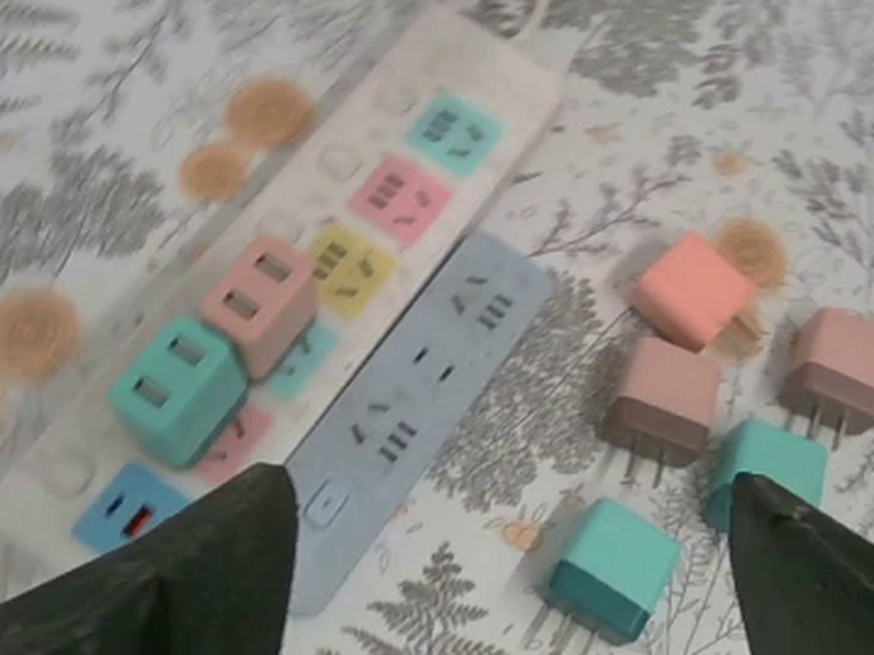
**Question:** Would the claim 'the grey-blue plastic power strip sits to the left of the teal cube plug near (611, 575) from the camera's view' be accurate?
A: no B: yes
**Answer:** B

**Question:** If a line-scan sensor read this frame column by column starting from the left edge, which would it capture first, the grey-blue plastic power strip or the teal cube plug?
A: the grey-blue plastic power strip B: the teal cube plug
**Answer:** A

